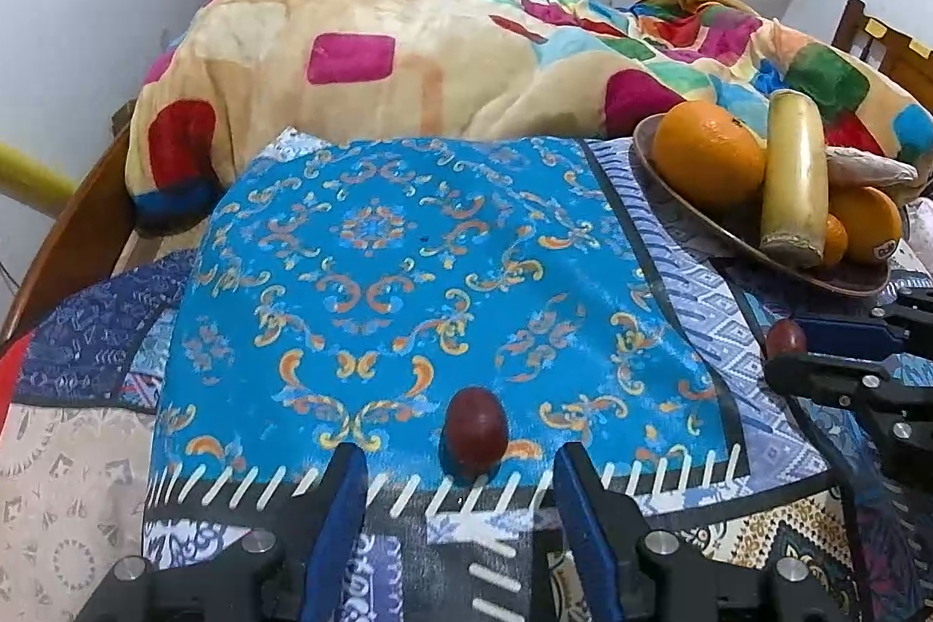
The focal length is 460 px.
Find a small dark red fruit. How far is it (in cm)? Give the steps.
Position in the image: (475, 421)
Opposite edges: (475, 386), (475, 478)
Apparent size = 478 - 386 = 92 px
Real size ≈ 2.7 cm
Depth = focal length * real size / apparent size = 460 * 2.7 / 92 = 13.5 cm
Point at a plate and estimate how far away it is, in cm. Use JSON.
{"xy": [848, 279], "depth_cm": 19.6}
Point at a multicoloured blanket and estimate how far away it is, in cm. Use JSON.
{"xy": [334, 50], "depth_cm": 40.8}
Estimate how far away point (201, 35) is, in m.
0.410
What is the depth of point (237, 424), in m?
0.136
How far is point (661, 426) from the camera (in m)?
0.146
